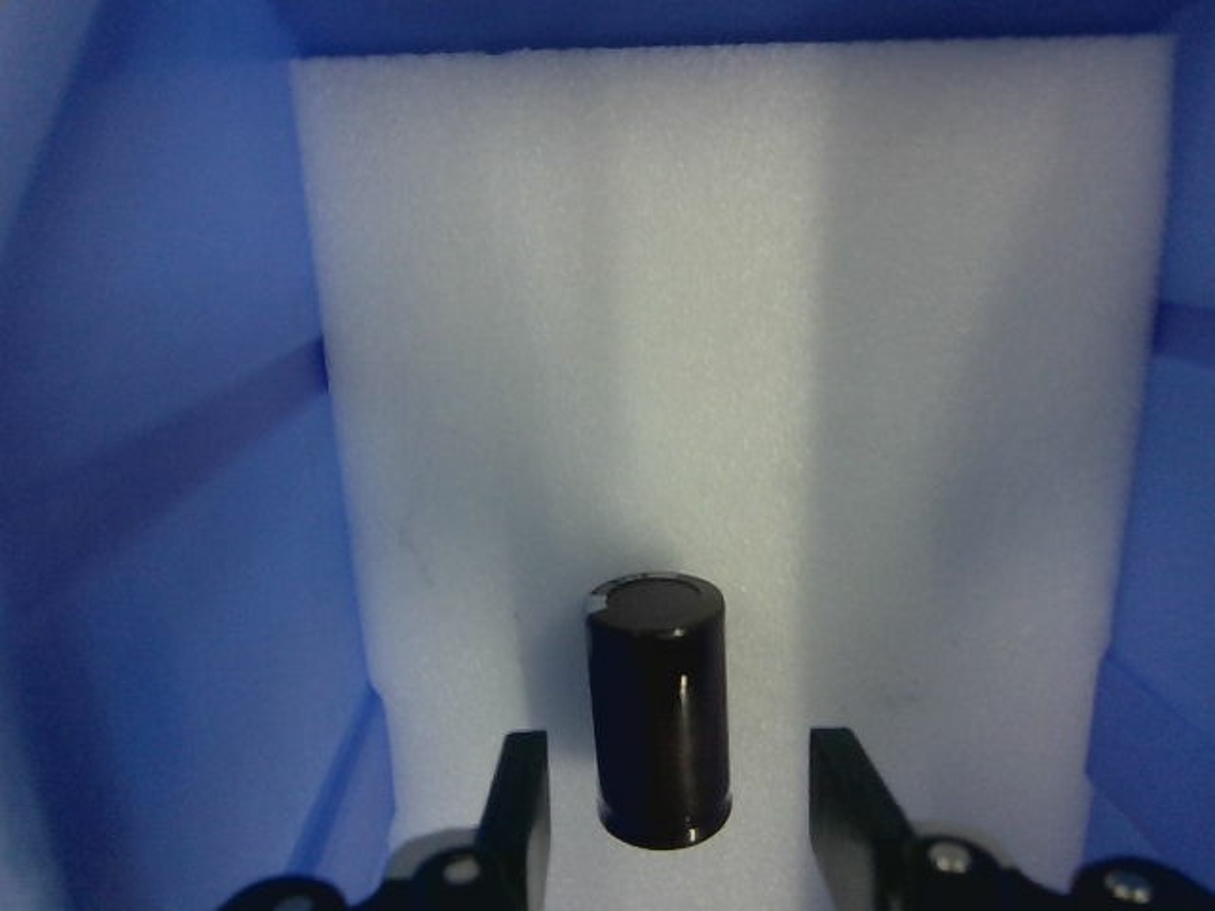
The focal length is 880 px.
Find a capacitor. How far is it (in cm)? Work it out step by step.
Location: (655, 625)
Opposite edges: (654, 573), (662, 848)
Size in pixels = sqrt((662 - 654)^2 + (848 - 573)^2) = 275 px
True size ≈ 6.1 cm
Distance from the camera = focal length * true size / size in pixels = 880 * 6.1 / 275 = 19.5 cm
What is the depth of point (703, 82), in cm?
18.5
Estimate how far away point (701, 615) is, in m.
0.19
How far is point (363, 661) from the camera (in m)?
0.22
